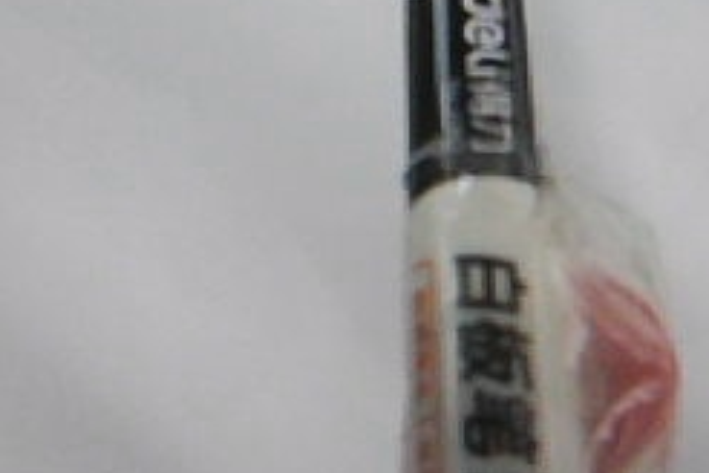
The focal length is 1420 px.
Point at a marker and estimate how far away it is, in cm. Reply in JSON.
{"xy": [482, 379], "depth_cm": 13.2}
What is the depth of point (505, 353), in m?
0.134
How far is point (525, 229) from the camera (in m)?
0.143
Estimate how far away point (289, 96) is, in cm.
28.8
